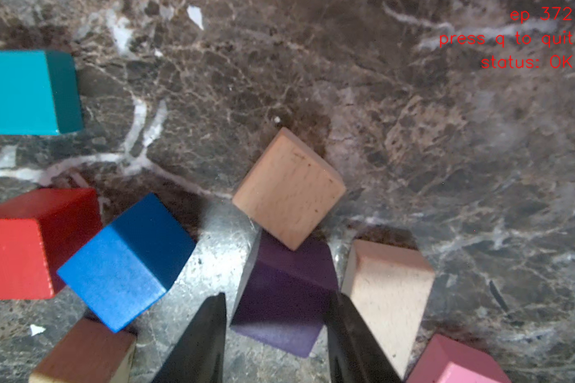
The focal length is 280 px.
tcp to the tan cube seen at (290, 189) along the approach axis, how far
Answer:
Approximately 2.0 centimeters.
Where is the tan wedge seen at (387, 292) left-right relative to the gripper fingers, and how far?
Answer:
4.4 centimeters right.
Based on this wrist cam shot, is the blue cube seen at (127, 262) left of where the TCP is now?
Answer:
Yes.
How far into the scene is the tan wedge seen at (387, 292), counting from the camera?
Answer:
Approximately 10.9 centimeters.
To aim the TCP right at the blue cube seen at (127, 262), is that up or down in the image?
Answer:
Up.
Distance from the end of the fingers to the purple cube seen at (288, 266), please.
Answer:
Approximately 1.4 centimeters.
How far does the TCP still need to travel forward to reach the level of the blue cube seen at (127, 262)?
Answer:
Approximately 0.6 centimeters.
